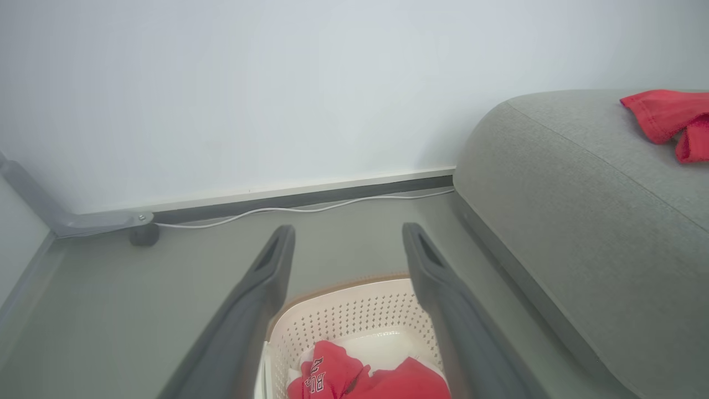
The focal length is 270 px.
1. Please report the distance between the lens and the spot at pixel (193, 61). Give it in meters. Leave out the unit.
0.483
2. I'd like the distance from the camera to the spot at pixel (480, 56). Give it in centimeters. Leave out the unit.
62.2
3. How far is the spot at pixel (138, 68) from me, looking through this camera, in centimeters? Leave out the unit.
46.4
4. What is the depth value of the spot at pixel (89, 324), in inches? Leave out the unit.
19.6
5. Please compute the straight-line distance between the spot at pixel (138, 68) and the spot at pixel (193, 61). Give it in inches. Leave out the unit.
3.8
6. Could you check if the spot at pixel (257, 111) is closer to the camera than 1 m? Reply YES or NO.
YES
